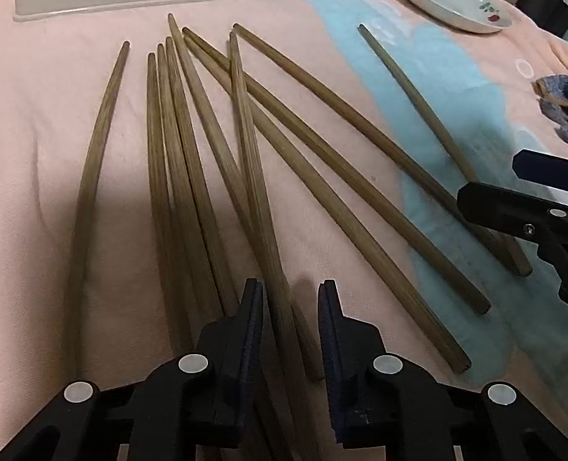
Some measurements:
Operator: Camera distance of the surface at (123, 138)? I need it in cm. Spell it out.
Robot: sixteen centimetres
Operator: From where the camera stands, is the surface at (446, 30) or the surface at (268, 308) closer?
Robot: the surface at (268, 308)
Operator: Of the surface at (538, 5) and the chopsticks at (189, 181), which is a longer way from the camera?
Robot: the surface at (538, 5)
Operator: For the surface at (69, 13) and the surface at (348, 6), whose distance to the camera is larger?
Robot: the surface at (348, 6)
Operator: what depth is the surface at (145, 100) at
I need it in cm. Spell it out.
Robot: seventeen centimetres
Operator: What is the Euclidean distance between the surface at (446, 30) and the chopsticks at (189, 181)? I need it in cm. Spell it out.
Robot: thirty-six centimetres
